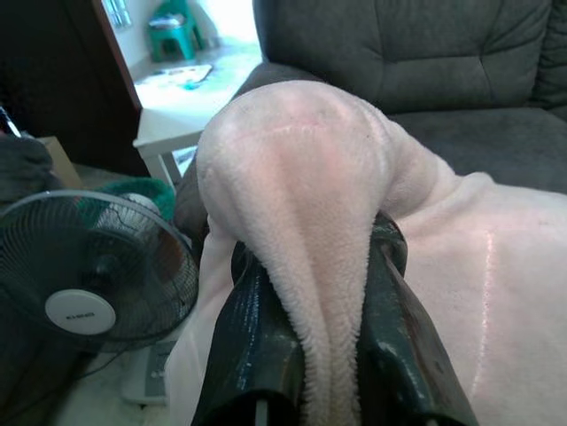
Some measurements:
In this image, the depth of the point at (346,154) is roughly 2.6 inches.
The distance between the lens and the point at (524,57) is 33.4 inches.
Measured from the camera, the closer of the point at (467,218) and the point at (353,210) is the point at (353,210).
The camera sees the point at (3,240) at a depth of 21.9 inches.
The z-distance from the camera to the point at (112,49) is 48.0 inches.
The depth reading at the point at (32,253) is 22.4 inches.
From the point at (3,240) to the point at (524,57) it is 44.1 inches.
